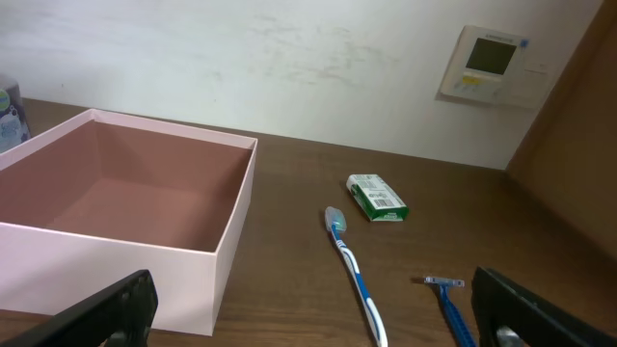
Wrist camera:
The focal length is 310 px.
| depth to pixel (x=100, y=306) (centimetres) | 7.2 |
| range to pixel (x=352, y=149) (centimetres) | 63.6 |
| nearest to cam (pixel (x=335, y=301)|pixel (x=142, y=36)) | pixel (x=335, y=301) |
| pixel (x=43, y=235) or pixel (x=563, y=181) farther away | pixel (x=563, y=181) |
